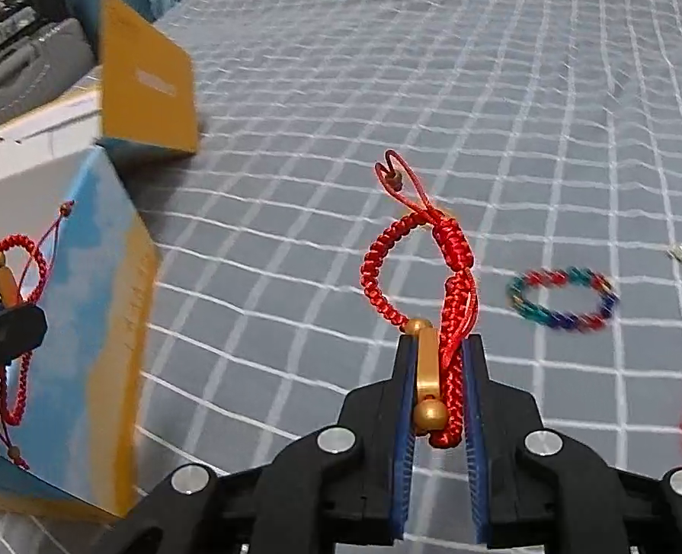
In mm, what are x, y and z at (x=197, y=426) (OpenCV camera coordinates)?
(-94, 95, 280)

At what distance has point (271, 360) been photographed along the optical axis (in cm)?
30.1

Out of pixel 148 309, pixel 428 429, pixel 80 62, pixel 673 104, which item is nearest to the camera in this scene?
pixel 428 429

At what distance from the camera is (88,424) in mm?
241

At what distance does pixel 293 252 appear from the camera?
0.365 m

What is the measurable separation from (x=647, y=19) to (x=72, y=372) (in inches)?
35.11

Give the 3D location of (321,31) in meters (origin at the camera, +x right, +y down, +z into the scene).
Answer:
(-0.049, -0.416, 0.730)

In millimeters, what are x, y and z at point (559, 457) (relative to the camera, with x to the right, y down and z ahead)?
(34, 31, 67)

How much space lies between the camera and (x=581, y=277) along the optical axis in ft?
0.943

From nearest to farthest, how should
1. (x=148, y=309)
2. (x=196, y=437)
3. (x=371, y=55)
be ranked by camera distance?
1. (x=196, y=437)
2. (x=148, y=309)
3. (x=371, y=55)

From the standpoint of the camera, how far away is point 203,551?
2.34 inches

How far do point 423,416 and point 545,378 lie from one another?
180 millimetres

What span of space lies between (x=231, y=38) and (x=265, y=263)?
63.7 cm

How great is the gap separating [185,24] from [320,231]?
2.764 feet

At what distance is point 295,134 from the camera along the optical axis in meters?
0.496

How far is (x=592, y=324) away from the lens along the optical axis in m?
0.261

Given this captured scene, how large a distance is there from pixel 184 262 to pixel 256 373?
0.134 metres

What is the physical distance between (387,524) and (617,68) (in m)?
0.638

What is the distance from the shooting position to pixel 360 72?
0.590m

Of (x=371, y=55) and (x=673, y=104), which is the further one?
(x=371, y=55)

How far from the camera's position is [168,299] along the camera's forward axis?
0.356m

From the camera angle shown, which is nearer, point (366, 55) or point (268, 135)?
point (268, 135)

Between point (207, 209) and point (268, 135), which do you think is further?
point (268, 135)
